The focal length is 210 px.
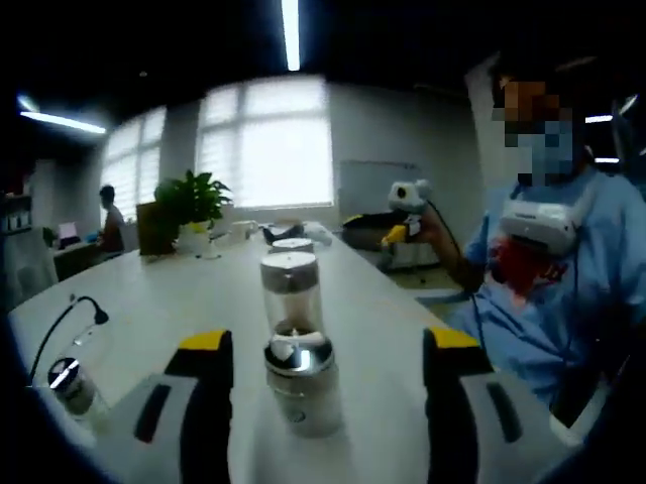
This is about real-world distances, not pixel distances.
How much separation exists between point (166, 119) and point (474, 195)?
4.72 m

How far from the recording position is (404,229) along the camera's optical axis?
0.35 meters

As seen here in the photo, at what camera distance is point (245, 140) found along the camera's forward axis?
227.4 cm

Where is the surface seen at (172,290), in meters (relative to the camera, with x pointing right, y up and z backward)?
(-0.370, -0.124, -0.384)

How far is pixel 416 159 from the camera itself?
94.74 inches

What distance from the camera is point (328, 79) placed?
218.9 cm

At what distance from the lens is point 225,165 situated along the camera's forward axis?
2.30 metres

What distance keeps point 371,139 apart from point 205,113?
2285mm

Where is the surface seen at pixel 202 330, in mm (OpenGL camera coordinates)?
(-191, -139, -255)

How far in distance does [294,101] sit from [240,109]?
711 mm

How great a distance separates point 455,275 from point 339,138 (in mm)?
2286

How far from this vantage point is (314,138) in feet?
7.66

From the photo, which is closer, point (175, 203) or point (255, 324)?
point (255, 324)

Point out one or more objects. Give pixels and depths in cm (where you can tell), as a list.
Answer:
- white table (151, 313)
- small jar (69, 383)
- short bottle (300, 388): 9.6 cm

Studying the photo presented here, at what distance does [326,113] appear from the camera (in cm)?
228.2

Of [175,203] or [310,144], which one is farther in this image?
[310,144]

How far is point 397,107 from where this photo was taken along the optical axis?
90.10 inches

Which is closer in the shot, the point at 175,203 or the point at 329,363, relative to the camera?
the point at 329,363
